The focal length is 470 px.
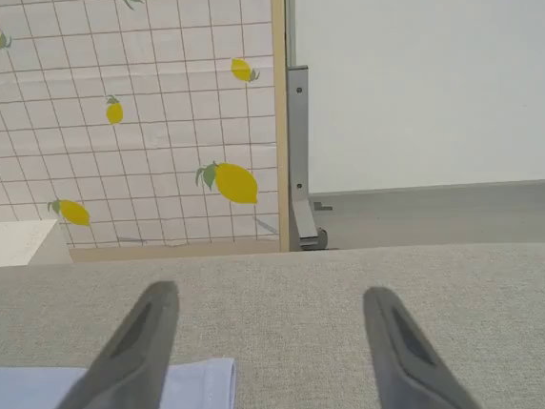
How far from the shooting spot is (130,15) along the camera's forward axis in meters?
0.730

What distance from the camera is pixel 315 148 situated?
3.367 ft

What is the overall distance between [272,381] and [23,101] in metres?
0.711

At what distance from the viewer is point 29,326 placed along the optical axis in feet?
1.109

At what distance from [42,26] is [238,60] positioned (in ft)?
1.006

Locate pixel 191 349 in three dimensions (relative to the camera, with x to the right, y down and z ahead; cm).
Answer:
(-5.6, 10.1, 31.6)

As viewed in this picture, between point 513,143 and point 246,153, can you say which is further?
point 513,143

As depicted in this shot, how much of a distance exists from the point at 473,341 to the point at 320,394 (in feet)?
0.380

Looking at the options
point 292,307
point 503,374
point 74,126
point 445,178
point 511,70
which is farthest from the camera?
point 445,178

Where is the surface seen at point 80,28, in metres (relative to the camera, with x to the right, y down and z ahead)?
(-0.296, -0.270, 0.736)

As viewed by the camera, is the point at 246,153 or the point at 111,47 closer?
the point at 111,47

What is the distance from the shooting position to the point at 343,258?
16.52 inches

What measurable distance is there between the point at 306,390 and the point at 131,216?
2.255 feet

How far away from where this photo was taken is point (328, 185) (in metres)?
1.068

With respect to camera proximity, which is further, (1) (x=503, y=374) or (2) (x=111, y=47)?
(2) (x=111, y=47)

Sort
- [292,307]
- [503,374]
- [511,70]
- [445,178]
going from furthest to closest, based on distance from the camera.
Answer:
[445,178], [511,70], [292,307], [503,374]

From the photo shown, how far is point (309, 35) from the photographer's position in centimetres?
91.8

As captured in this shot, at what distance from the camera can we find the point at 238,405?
0.899ft

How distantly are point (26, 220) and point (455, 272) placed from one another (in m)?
0.812

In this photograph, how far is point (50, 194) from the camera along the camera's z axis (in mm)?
873

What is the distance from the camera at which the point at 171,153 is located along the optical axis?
83.8cm

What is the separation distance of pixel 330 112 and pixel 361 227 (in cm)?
26.5

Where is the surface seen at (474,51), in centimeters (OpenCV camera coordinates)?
(38.3, -28.9, 93.9)
